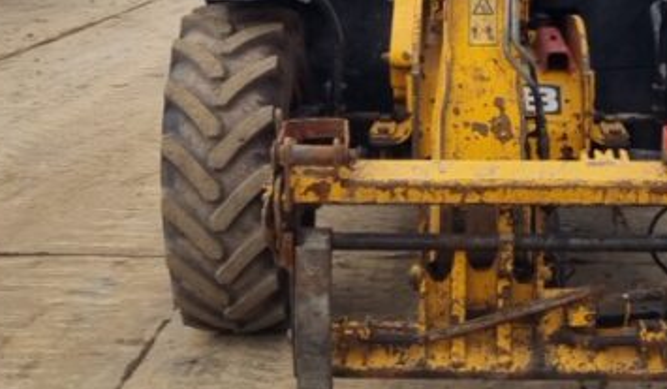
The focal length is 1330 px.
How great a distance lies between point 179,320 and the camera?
522cm

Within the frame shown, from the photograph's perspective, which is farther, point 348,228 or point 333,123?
point 348,228

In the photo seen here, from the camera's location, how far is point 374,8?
583cm

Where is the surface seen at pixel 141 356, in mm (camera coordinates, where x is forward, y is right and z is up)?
(4880, -680, -575)

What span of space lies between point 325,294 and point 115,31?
11062 millimetres

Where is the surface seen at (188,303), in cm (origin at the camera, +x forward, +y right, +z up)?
(475, -50, -38)

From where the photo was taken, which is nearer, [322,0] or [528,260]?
[528,260]

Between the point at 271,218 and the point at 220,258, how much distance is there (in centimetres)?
85

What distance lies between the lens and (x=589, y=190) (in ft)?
11.6

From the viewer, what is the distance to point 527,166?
3647 mm

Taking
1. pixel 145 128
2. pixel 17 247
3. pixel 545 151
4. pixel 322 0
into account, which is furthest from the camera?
pixel 145 128

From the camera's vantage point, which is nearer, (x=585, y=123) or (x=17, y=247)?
(x=585, y=123)

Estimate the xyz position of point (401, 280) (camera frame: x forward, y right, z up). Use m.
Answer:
(5.53, 0.28, -0.36)

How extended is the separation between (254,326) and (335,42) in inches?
46.9

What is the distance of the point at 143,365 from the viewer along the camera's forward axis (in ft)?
15.7

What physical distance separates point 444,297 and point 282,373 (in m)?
0.91

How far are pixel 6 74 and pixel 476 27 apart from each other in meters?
7.94

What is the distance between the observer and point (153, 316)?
529cm

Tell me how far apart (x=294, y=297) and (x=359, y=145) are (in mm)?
1832

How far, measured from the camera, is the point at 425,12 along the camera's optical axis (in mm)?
4588

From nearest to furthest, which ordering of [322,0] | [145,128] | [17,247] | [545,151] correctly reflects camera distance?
[545,151] < [322,0] < [17,247] < [145,128]

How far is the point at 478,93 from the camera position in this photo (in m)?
4.06

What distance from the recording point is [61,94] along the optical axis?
1042cm
